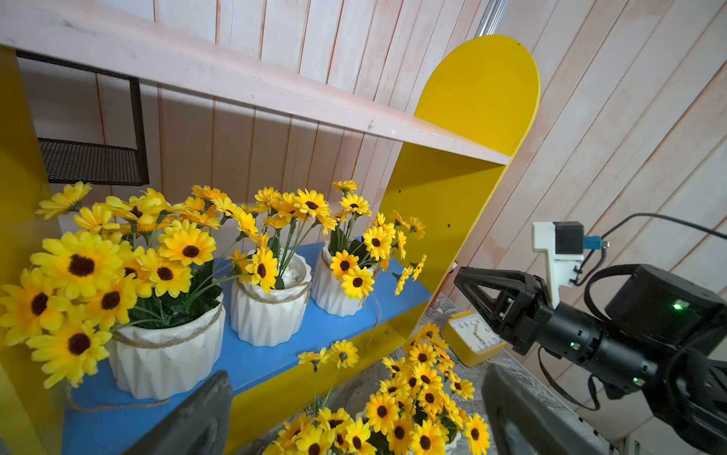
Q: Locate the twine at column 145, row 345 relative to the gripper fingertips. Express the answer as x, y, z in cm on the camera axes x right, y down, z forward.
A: -16.6, 3.1, 10.3
